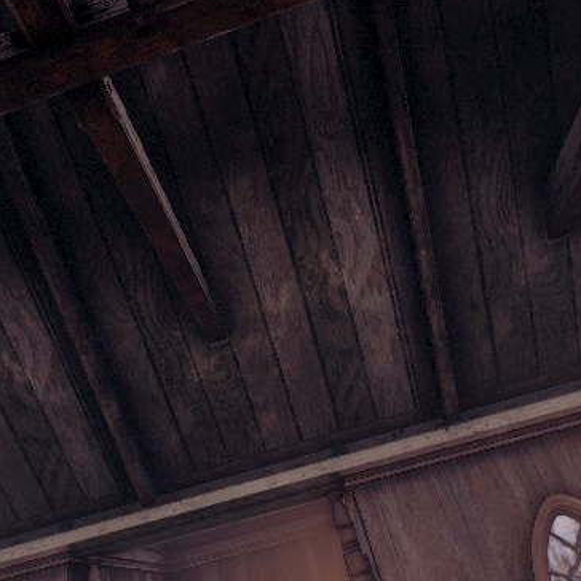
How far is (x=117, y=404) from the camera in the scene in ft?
19.6

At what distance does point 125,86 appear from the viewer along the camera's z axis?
5384 millimetres

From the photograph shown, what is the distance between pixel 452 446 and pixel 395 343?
1412 millimetres

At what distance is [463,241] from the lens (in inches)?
243

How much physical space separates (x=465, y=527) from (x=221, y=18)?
18.5 feet

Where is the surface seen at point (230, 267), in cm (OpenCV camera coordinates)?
(-71, -24, 590)

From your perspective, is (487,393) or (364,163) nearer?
(364,163)

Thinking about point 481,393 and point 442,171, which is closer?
point 442,171

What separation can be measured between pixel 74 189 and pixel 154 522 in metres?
4.17

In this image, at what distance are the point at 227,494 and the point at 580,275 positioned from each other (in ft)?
16.2

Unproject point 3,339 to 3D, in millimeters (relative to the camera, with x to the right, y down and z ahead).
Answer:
(-3450, 587, 5738)

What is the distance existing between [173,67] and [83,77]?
2.64 m

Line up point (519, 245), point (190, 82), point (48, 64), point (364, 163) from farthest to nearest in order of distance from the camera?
point (519, 245)
point (364, 163)
point (190, 82)
point (48, 64)

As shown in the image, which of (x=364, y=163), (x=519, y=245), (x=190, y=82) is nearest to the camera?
(x=190, y=82)

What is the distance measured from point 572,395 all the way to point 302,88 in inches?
186

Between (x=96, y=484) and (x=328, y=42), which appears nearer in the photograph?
(x=328, y=42)

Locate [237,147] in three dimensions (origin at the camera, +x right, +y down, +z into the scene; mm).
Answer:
(-605, -1490, 5646)

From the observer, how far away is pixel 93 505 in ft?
20.8

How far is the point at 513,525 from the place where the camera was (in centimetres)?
582

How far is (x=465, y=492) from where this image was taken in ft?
19.9

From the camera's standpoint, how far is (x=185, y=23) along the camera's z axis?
2940mm

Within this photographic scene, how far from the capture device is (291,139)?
225 inches

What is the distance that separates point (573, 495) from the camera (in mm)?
5945
